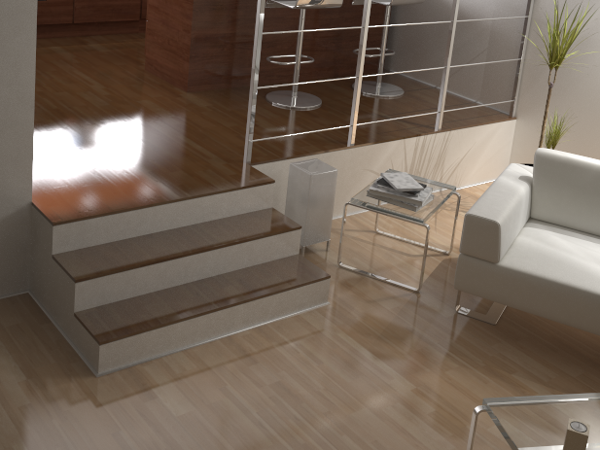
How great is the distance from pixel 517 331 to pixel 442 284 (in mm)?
496

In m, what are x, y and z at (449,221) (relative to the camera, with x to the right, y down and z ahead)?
(0.92, -0.03, 5.36)

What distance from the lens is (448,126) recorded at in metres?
5.62

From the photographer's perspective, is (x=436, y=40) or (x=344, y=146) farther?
(x=436, y=40)

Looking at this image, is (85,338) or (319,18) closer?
(85,338)

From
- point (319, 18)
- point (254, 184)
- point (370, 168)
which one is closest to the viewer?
point (254, 184)

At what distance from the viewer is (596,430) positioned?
3205mm

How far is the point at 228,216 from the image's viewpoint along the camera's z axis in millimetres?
4352

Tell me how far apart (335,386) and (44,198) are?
1555 millimetres

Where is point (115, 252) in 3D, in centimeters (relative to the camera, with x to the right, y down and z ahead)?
(-83, 12, 389)

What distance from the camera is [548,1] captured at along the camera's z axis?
557 centimetres

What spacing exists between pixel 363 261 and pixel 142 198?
1.31 metres

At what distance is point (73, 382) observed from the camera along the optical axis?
353 centimetres

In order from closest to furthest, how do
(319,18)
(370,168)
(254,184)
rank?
(254,184)
(370,168)
(319,18)

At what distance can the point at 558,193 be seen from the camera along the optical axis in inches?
174

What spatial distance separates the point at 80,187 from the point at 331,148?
154 cm

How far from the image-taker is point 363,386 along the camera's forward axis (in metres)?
3.72

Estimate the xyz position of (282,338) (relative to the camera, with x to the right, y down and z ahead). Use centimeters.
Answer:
(-8, 49, 398)

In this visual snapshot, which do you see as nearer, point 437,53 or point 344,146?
point 344,146

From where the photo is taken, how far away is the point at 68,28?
6817 millimetres

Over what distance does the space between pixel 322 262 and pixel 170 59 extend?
204 centimetres

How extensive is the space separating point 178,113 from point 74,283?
1913 mm

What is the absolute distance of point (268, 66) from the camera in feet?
19.9
